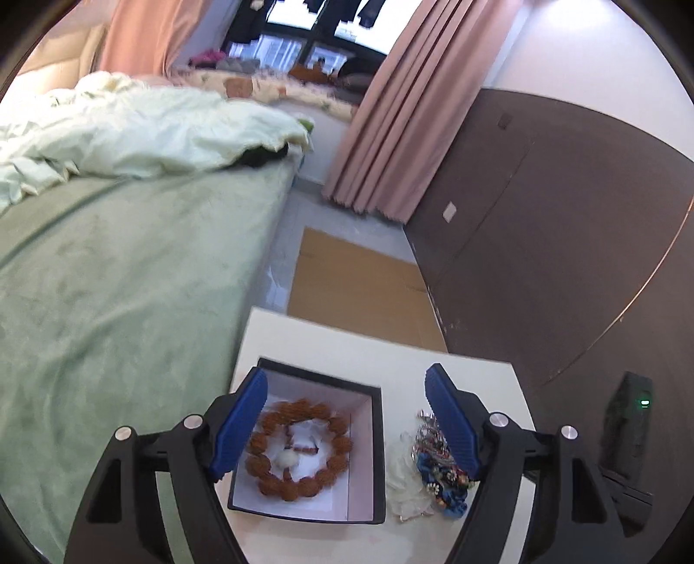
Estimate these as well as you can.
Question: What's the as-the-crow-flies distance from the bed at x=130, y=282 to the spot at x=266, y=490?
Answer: 0.268 m

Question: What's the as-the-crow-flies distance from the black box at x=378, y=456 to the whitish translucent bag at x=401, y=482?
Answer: 0.073 m

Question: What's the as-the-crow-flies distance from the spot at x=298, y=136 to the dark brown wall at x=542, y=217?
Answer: 0.867 m

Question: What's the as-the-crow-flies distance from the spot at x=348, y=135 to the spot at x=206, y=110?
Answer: 0.851 m

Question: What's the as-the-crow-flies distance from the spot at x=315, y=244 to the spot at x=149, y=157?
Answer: 0.945 m

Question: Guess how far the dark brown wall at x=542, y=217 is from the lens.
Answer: 0.743 m

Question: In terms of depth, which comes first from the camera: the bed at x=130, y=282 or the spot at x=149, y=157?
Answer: the bed at x=130, y=282

